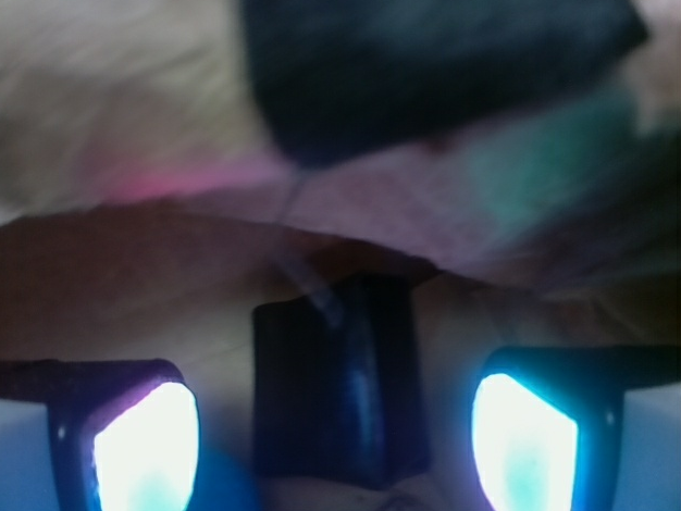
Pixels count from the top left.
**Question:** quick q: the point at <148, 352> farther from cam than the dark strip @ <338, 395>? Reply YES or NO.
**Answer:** YES

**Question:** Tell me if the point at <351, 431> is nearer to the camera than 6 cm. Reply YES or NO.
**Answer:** NO

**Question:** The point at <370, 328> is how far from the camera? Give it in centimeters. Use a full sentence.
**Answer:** Seen from the camera, the point at <370, 328> lies at a depth of 8.1 cm.

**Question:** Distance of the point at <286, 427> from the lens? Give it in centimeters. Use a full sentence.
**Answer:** Relative to the camera, the point at <286, 427> sits at a depth of 8.6 cm.

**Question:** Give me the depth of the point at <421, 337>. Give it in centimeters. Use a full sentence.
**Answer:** The point at <421, 337> appears at a camera distance of 12.0 cm.

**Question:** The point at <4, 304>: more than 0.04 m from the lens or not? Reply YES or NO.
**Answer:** YES

